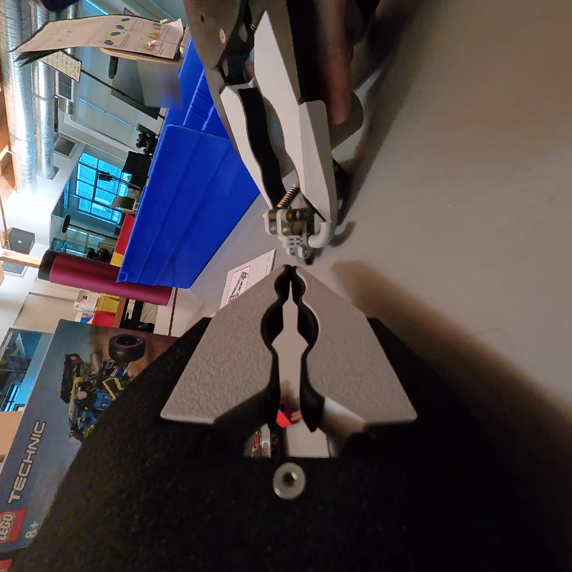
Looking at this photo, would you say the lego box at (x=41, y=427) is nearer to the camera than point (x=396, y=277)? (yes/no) No
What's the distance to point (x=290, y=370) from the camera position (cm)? 17.3
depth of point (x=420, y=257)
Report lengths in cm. 11.8
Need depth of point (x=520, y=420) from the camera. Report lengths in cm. 7.6
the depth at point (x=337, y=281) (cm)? 15.8
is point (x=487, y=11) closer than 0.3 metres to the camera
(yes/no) Yes
